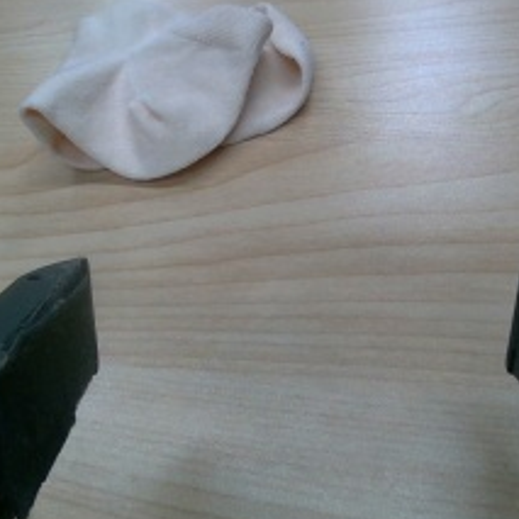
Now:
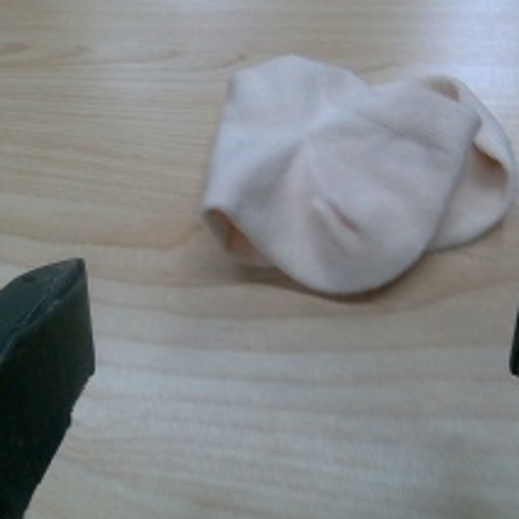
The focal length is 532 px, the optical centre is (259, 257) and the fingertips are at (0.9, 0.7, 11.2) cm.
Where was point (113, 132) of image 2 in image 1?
out of view
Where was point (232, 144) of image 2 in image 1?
[64, 69]
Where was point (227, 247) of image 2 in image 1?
[56, 151]
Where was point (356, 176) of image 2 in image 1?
[171, 83]
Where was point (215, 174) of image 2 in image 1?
[39, 86]
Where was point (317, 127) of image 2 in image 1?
[139, 48]
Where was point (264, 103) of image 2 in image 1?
[98, 37]
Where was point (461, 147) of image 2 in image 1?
[254, 44]
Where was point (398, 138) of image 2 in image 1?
[205, 47]
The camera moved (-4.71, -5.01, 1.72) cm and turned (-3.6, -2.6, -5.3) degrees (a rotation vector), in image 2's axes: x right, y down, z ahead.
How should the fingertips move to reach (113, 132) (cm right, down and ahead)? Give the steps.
Match in image 1: out of view, so can't triangulate
Estimated depth: about 21.8 cm
Right of the camera = (x - centre x) * depth / focal length = (113 - 259) * 21.8 / 532 = -6.0 cm
Down from the camera = (y - centre y) * depth / focal length = (132 - 257) * 21.8 / 532 = -5.1 cm
Offset = (right, down, depth) - fingertips = (-6.0, -5.1, 21.8) - (0.9, 0.7, 11.2) = (-6.9, -5.8, 10.6) cm
Between the fingers? no
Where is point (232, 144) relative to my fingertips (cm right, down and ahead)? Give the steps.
Match in image 1: (64, 69)
Lens distortion: small
Without the rotation = (64, 69) rotated by (3.6, 2.6, 5.3) degrees = (106, 17)
Disparity in y = 17 - 144 = -127 px
Pixels from centre = 17 - 257 = -240 px
Depth = (focal length * move down - pixels from centre * move ahead) / disparity = (532 * (-5.01) - (-240) * 1.72) / (-127) = (-2665.32 - (-412.8)) / (-127) = -2252.52 / (-127) = 17.7 cm
Right of the camera = (x - centre x) * depth / focal length = (232 - 259) * 17.7 / 532 = -0.9 cm
Down from the camera = (y - centre y) * depth / focal length = (144 - 257) * 17.7 / 532 = -3.8 cm
Offset = (right, down, depth) - fingertips = (-0.9, -3.8, 17.7) - (0.9, 0.7, 11.2) = (-1.8, -4.5, 6.5) cm
Between the fingers? no
